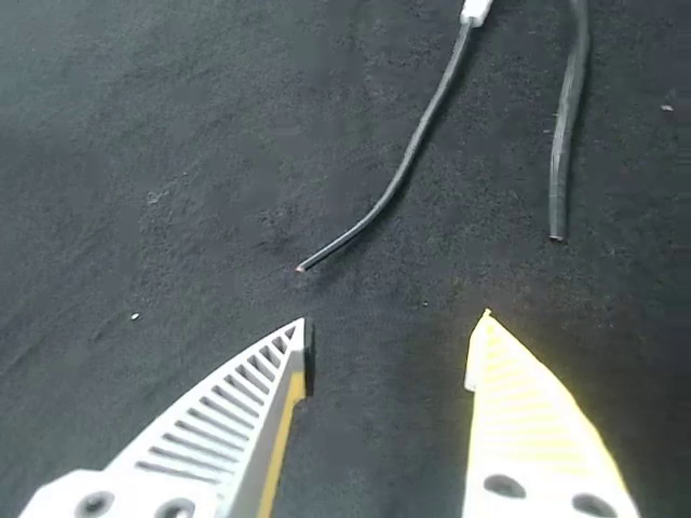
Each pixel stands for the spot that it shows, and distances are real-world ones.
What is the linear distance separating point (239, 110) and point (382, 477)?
0.159 meters

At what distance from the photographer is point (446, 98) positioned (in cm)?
20.0

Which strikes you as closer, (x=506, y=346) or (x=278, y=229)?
(x=506, y=346)

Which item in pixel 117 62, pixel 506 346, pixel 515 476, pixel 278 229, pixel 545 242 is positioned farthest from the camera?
pixel 117 62

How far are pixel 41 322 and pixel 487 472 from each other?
0.623ft

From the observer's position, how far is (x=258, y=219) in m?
0.197

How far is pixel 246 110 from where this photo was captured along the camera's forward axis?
8.56 inches

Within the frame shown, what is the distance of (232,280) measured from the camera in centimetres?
19.1

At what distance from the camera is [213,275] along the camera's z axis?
0.632 feet

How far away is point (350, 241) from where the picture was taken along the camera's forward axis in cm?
18.7

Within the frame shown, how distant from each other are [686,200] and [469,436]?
11.0 cm

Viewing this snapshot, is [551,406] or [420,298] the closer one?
[551,406]

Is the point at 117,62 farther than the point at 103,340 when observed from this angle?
Yes

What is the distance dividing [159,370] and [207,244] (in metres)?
0.051

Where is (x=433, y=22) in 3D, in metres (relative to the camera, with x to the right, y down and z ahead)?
(0.043, -0.100, 0.215)

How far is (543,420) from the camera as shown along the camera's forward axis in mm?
88

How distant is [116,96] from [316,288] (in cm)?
14.1

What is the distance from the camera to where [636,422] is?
0.149 m

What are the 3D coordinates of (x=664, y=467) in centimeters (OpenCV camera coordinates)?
(9.7, 6.3, 14.4)

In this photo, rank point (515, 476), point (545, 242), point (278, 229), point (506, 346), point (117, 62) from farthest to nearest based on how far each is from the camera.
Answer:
1. point (117, 62)
2. point (278, 229)
3. point (545, 242)
4. point (506, 346)
5. point (515, 476)

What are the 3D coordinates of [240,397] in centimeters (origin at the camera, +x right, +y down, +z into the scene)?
(-1.9, 3.0, 10.1)

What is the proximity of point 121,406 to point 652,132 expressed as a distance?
0.716 ft

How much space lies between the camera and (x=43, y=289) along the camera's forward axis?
0.205 metres
